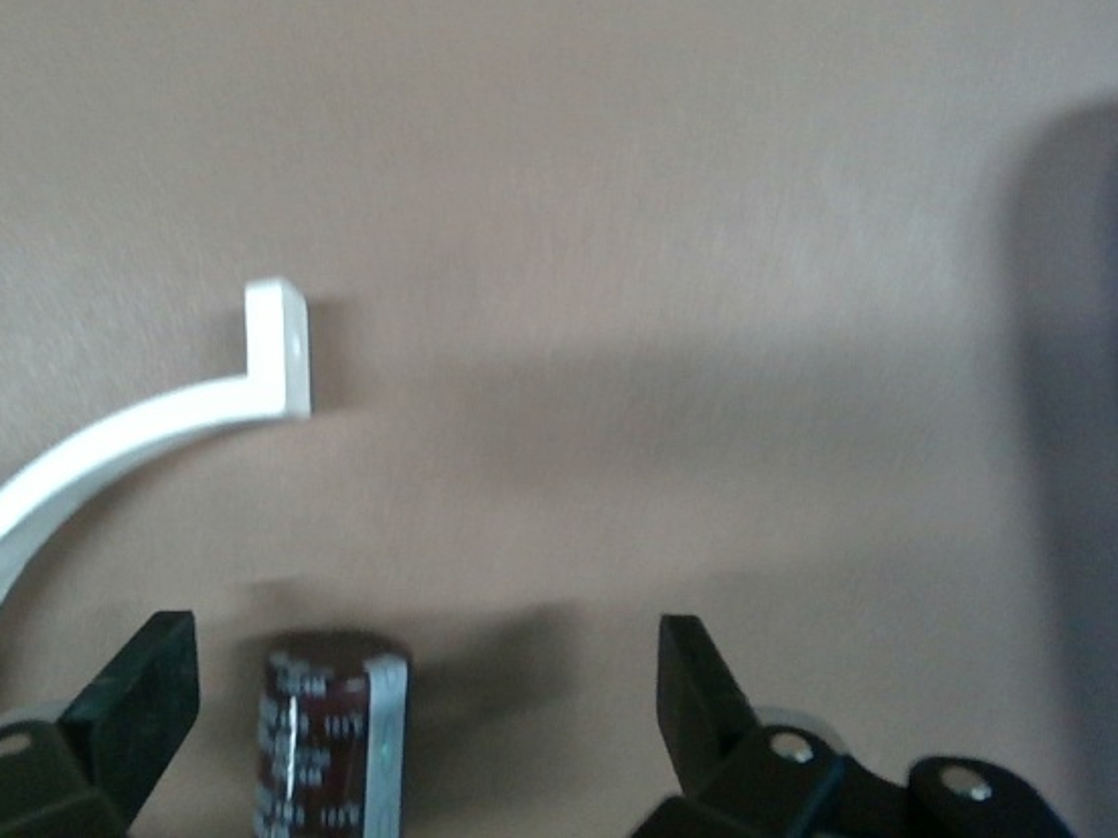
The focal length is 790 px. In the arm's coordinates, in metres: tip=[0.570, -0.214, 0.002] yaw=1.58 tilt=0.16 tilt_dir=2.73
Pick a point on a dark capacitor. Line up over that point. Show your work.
Dark capacitor: at (333, 739)
Going straight down, the gripper lands at: (427, 645)
Offset right in the image ≈ -0.017 m
Offset up in the image ≈ -0.008 m
Image right, in the arm's axes = (cos(yaw), sin(yaw)) = (cos(1.58), sin(1.58)) = (-0.009, 1.000)
Image up, in the arm's axes = (-sin(yaw), cos(yaw)) = (-1.000, -0.009)
Move = offset right · image right + offset up · image up = -0.017 · (-0.009, 1.000) + (-0.008) · (-1.000, -0.009) = (0.008, -0.017) m
New position = tip + move = (0.570, -0.214) + (0.008, -0.017) = (0.578, -0.231) m
Length of the move = √(0.008² + (-0.017)²) = 0.019 m
Lined up before moving (within 0.02 m)? 0.019 < 0.02, so yes
